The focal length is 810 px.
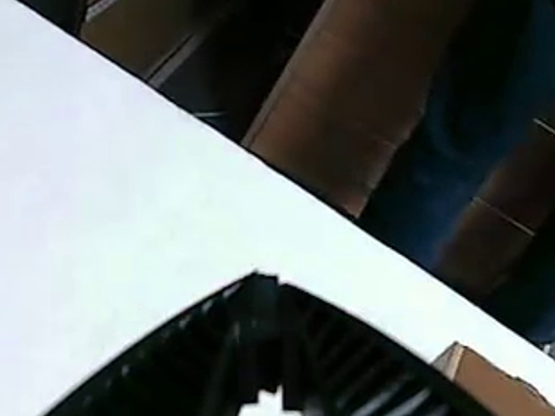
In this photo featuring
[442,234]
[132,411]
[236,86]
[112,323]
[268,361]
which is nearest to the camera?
[132,411]

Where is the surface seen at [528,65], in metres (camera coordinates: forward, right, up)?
(0.967, 0.306, 0.174)

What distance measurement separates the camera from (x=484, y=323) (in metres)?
0.487

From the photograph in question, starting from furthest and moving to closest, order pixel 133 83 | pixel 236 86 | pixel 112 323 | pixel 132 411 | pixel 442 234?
pixel 236 86
pixel 442 234
pixel 133 83
pixel 112 323
pixel 132 411

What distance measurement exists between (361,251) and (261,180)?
0.242 feet

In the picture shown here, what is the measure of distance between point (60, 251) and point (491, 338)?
0.252 m

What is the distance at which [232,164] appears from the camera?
0.483 metres

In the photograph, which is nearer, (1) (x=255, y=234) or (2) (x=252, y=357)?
(2) (x=252, y=357)

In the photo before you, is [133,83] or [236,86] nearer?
[133,83]

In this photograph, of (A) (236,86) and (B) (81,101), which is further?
(A) (236,86)

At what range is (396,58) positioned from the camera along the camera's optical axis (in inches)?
50.74

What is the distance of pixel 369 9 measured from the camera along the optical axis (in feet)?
4.063

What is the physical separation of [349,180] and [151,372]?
1.385 meters

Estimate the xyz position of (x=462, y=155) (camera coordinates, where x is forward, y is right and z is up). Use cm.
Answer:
(110.9, 25.6, 7.3)

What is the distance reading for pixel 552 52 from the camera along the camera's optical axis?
0.942m

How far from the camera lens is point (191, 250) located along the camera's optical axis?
43.3cm

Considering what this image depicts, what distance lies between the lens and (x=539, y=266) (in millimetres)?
1224

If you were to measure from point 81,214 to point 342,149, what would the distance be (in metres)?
1.050

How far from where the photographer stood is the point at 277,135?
57.48 inches

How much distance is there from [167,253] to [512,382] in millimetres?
183

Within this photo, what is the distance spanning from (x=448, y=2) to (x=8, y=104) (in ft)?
2.953

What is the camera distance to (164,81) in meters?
1.561

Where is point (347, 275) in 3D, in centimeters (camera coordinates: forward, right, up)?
(46.6, 4.0, -3.9)
